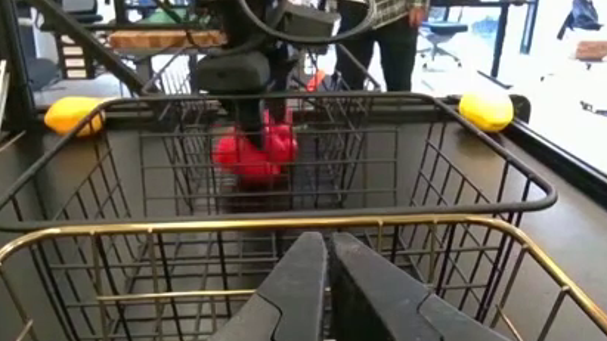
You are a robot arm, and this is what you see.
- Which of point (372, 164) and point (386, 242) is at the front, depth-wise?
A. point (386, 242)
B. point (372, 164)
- A
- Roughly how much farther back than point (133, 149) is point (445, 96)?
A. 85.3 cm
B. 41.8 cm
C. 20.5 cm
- C
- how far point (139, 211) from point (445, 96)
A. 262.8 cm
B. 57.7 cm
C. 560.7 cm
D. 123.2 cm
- B
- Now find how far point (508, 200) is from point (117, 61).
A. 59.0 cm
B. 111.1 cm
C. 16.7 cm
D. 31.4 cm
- A
